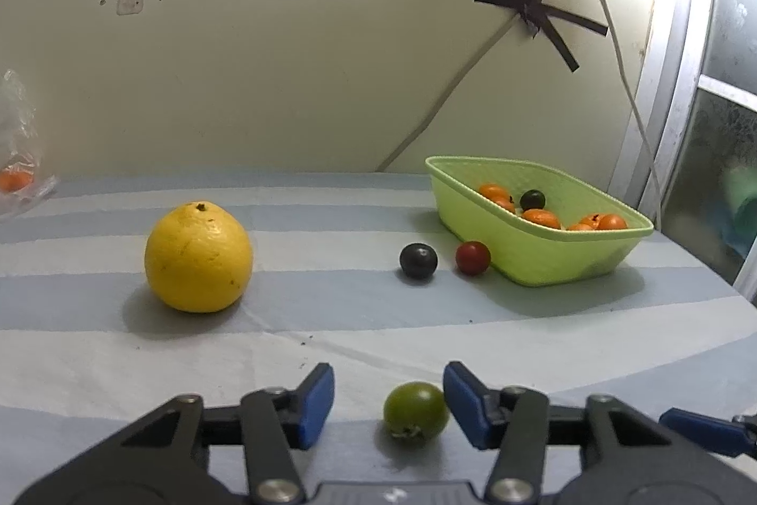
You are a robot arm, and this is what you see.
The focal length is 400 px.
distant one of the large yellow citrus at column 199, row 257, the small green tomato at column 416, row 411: large yellow citrus
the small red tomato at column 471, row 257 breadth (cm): 2.7
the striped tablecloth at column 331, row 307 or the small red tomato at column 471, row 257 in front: striped tablecloth
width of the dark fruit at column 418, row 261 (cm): 2.7
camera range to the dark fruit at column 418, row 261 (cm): 27.2
